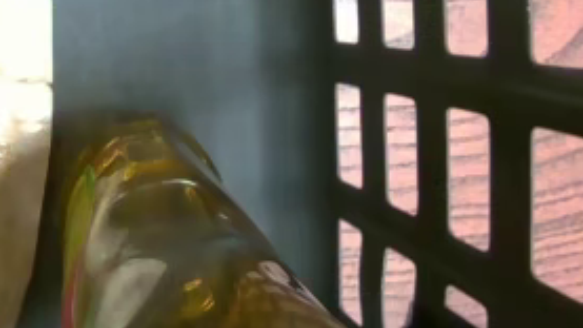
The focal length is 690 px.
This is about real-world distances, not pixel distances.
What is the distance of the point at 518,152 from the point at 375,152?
1.86 inches

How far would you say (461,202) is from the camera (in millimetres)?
141

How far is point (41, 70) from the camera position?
17.2cm

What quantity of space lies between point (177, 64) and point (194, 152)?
25mm

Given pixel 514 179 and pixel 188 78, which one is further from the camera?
pixel 188 78

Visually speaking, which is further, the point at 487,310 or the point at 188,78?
the point at 188,78

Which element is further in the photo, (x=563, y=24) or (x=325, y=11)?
(x=325, y=11)

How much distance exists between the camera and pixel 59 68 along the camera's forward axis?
177 millimetres

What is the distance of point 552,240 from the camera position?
0.120 m

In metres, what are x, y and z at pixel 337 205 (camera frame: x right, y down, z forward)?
(0.011, 0.010, 0.189)

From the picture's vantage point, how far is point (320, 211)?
198mm

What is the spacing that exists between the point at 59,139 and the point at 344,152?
0.076 metres

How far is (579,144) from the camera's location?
0.112 m

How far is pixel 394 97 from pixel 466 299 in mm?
44

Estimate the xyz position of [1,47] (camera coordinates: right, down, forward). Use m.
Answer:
(-0.075, -0.030, 0.166)

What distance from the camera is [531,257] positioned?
0.411 ft

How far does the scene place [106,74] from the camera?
0.181 metres
